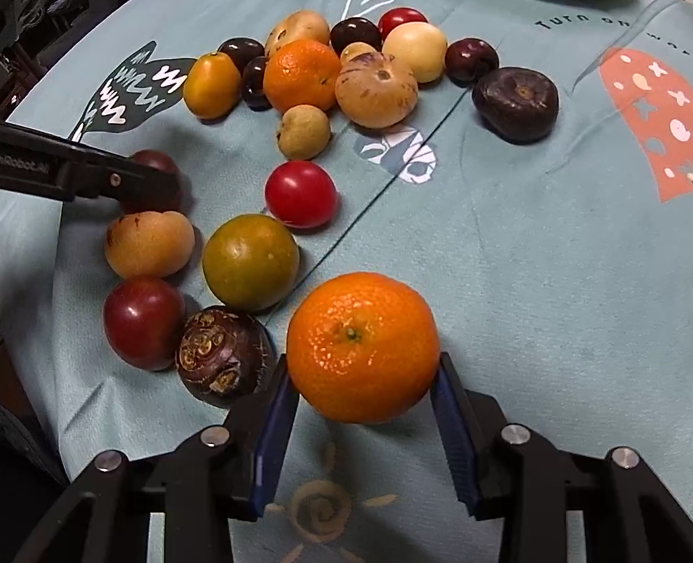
Operator: What's the range from the camera to the tan fruit at [148, 243] (inches)? Answer in JSON.
Robot: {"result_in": 5.8}
Operator: Measure how far the red plum at [144, 321] and point [191, 301] are from each other. In inches, please. Answer in JSON.
Robot: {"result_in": 1.4}
Operator: Under 4 inches from the camera, the red plum at [144, 321]? Answer in JSON.
Robot: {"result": false}
Operator: So which is further, point [215, 161] or the red tomato at [302, 193]? Answer in JSON.
Robot: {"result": "point [215, 161]"}
Operator: Compared to the mandarin at [363, 346], how much farther from the lens is the green-orange citrus at [250, 269] (inches)? Answer in JSON.
Robot: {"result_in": 1.5}
Operator: Identify the one closer to the camera: point [590, 60] or the dark brown knobbly fruit at [218, 354]. Answer in JSON.
Robot: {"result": "dark brown knobbly fruit at [218, 354]"}
Operator: Quick check: how far is the green-orange citrus at [250, 269] from the tan fruit at [148, 243] (inches)? Answer in JSON.
Robot: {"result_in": 2.1}
